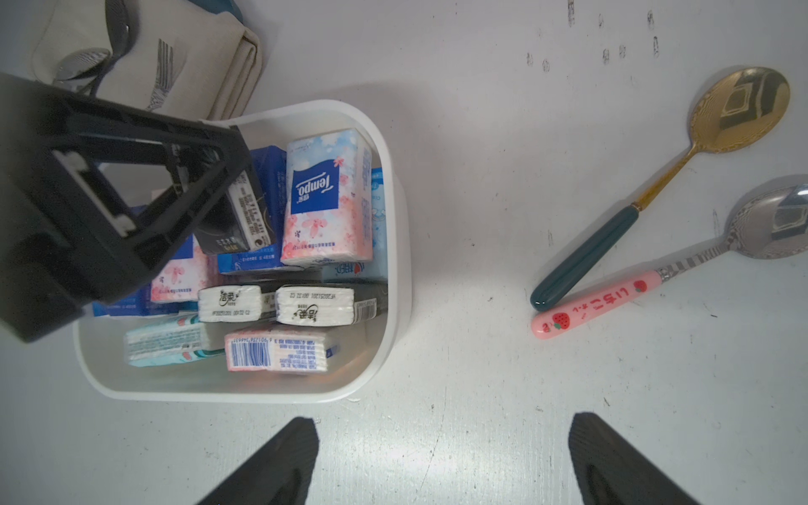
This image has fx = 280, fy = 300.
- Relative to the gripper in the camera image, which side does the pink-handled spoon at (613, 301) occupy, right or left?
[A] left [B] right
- B
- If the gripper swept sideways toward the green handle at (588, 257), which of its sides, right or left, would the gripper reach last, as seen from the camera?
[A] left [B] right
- B
